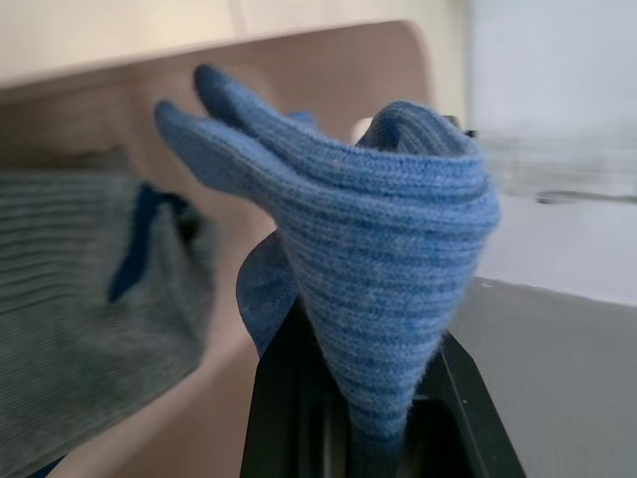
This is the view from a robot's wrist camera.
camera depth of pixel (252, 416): 5.4 cm
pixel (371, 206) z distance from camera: 5.1 cm
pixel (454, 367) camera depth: 6.1 cm
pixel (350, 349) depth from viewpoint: 5.7 cm
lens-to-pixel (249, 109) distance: 6.6 cm
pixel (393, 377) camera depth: 5.6 cm
